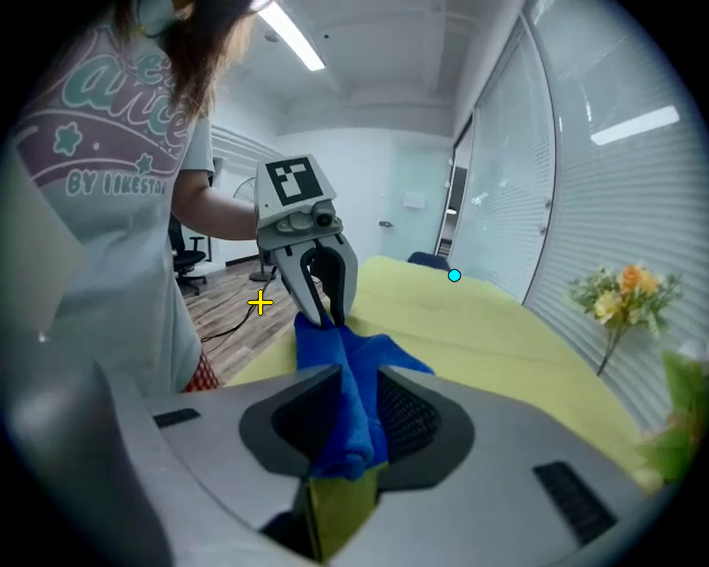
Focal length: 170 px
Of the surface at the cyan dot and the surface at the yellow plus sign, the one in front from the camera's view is the surface at the cyan dot.
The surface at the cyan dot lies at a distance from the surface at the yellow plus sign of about 1.83 metres.
